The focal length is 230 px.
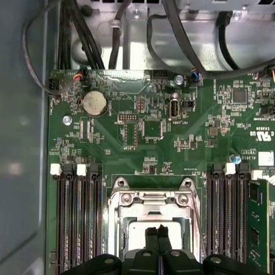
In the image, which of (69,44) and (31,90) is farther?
(69,44)

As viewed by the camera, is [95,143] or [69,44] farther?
[69,44]

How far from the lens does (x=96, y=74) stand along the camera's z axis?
195 millimetres

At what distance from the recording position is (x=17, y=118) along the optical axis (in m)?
0.15

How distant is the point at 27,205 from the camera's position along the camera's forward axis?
163mm

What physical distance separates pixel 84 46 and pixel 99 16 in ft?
0.12

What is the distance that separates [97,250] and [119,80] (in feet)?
0.47

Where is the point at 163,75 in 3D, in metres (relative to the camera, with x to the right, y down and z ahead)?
(0.023, -0.052, 0.193)

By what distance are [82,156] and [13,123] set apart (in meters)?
0.06

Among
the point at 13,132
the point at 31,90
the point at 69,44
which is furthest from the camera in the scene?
the point at 69,44

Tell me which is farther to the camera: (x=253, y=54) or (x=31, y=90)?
(x=253, y=54)

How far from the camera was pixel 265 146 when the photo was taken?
0.19 metres

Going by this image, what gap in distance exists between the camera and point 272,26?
0.21m

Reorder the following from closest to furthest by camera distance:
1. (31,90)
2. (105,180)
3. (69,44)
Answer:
1. (31,90)
2. (105,180)
3. (69,44)

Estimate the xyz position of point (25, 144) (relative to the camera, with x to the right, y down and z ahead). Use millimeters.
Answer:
(-80, 5, 161)

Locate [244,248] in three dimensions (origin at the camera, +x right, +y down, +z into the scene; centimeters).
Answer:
(8.8, 9.1, 18.2)

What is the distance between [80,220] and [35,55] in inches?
5.33

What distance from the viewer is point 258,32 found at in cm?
21.0

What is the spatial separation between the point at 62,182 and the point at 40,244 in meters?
0.05

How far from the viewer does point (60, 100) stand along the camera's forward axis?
194 mm

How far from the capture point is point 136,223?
18.0cm

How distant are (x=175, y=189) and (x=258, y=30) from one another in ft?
0.54

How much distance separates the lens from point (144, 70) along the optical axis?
0.20 metres
